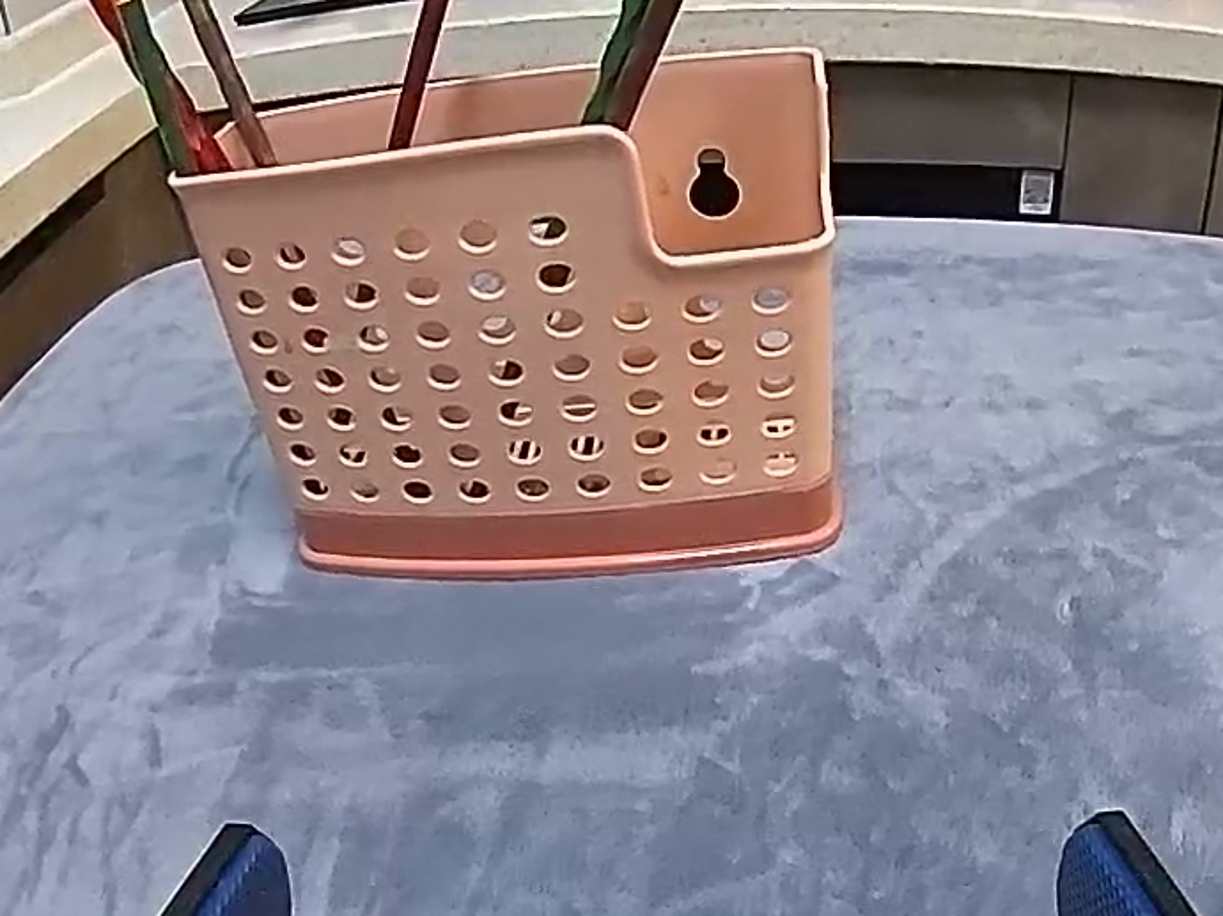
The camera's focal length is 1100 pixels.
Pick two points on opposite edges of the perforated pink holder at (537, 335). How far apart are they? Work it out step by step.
Physical size ≈ 15.8 cm
Edges: (494, 77), (530, 574)
Size in pixels = √((530 - 494)² + (574 - 77)²) = 498 px
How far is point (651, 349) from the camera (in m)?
0.302
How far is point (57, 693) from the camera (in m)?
0.326
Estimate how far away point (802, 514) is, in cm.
34.4
